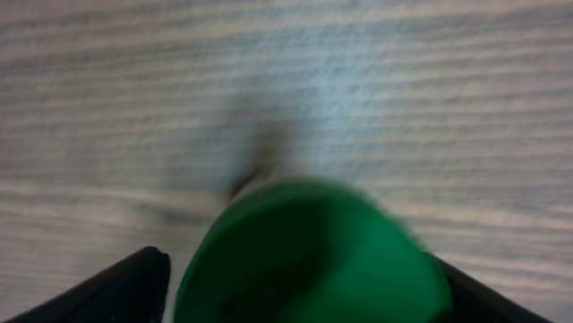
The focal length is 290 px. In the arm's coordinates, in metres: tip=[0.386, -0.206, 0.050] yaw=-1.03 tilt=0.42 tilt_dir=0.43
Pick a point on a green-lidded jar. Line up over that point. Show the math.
Green-lidded jar: pixel (307, 258)
Going straight down, the gripper lands at: (284, 265)
Gap right in the picture ≈ 0.004 m
Gap up in the picture ≈ 0.013 m
Picture right, in the arm's axes = (cos(yaw), sin(yaw)) = (cos(-1.03), sin(-1.03)) = (0.515, -0.857)
Picture up, in the arm's axes = (-sin(yaw), cos(yaw)) = (0.857, 0.515)
Move = gap right * picture right + gap up * picture up = 0.004 * (0.515, -0.857) + 0.013 * (0.857, 0.515) = (0.013, 0.003) m
Target = tip + move = (0.386, -0.206) + (0.013, 0.003) = (0.399, -0.203) m
Distance to move = sqrt(0.013^2 + 0.003^2) = 0.013 m
Already lined up (within 0.02 m)? 0.013 < 0.02, so yes
